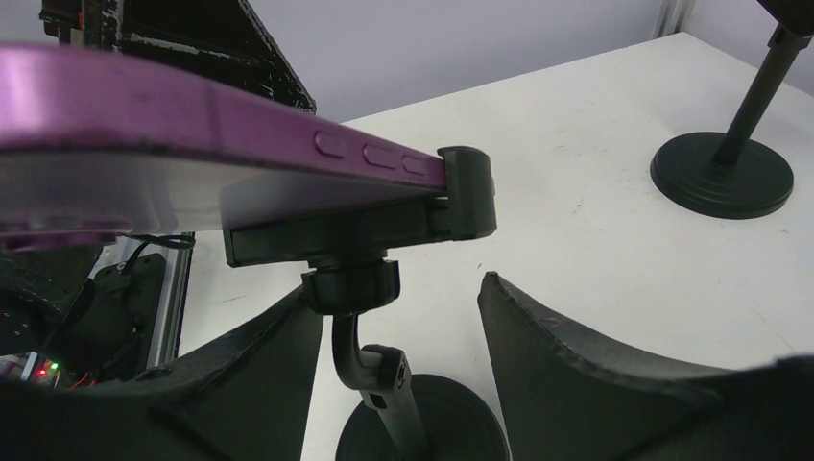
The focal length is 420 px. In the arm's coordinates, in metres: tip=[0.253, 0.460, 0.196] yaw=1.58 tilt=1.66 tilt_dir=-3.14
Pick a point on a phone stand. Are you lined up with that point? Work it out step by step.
Phone stand: at (360, 283)
Spot straight below the gripper: (442, 436)
Gap right in the image: about -0.007 m
Gap up in the image: about -0.022 m, ignoring height (the point only appears above the landing spot because of the viewpoint)
Image right, in the arm's axes = (cos(yaw), sin(yaw)) = (cos(1.58), sin(1.58)) = (-0.009, 1.000)
Image up, in the arm's axes = (-sin(yaw), cos(yaw)) = (-1.000, -0.009)
Move = gap right * image right + gap up * image up = -0.007 * (-0.009, 1.000) + (-0.022) * (-1.000, -0.009) = (0.022, -0.007) m
Goal = tip + move = (0.253, 0.460) + (0.022, -0.007) = (0.275, 0.453) m
Length of the move = sqrt(0.022^2 + (-0.007)^2) = 0.023 m
Lined up (within 0.02 m)? 0.023 >= 0.02, so no
